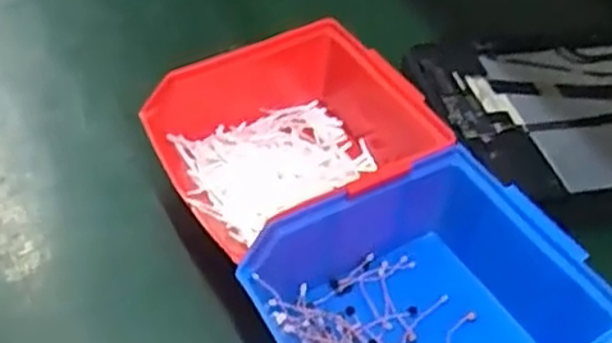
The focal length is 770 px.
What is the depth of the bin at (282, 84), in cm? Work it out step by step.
Edge pixels: (174, 190), (397, 70)
Physical span ≈ 14.4 cm
Span in pixels = √((397 - 174)² + (190 - 70)²) = 253 px
Distance = focal length × physical span / span in pixels = 770 × 14.4 / 253 = 43.8 cm
